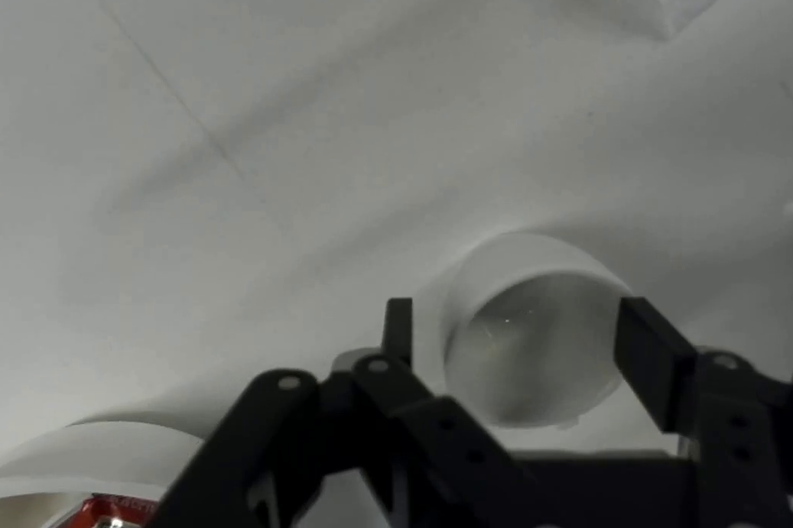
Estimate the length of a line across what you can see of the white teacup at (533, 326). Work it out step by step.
True span ≈ 7.1 cm
Opposite edges: (524, 427), (543, 235)
Span in the image = √((543 - 524)² + (427 - 235)²) = 193 px
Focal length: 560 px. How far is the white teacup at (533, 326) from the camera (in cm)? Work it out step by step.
Depth = focal length × true span / span in the image = 560 × 7.1 / 193 = 20.6 cm
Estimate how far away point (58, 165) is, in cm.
17.4
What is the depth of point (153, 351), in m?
0.215
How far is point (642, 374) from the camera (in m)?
0.149
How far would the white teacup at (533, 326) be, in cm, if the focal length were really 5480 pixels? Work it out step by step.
Depth = focal length × true span / span in the image = 5480 × 7.1 / 193 = 201.6 cm
